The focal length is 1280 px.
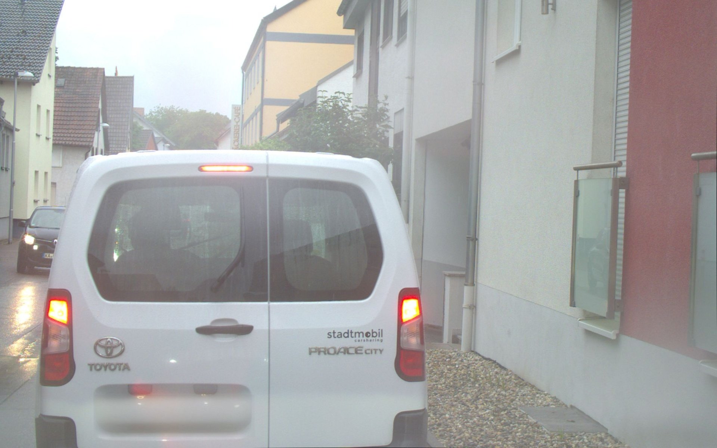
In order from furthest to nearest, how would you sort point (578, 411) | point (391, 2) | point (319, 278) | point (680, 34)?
point (391, 2) → point (578, 411) → point (680, 34) → point (319, 278)

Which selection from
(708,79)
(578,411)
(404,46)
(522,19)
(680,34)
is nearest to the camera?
(708,79)

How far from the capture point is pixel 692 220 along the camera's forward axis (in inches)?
291

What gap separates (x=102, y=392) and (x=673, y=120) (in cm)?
404

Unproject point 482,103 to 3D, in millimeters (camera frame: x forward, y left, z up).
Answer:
(14611, -1440, 1316)

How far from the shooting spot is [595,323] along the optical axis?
9.38 metres

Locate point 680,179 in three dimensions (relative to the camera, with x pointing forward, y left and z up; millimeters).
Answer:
(7607, -1932, 236)

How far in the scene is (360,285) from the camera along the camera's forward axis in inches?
219

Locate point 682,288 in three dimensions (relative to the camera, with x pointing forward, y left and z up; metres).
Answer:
(7.53, -1.92, -0.40)

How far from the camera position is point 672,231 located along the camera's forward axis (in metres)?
7.78

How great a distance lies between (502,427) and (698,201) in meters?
2.57

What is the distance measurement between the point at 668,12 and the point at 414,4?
1438cm

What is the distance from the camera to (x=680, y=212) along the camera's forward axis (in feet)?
24.8

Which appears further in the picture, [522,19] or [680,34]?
[522,19]

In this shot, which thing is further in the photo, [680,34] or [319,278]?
[680,34]

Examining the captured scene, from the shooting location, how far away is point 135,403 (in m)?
5.44

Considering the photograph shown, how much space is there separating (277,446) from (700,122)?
330cm

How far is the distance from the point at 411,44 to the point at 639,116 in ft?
42.6

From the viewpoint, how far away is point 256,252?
555 centimetres

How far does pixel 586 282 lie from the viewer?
30.9 feet

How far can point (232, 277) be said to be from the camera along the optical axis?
18.1 feet

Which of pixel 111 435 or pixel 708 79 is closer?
pixel 111 435

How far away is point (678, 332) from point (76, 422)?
12.4 ft
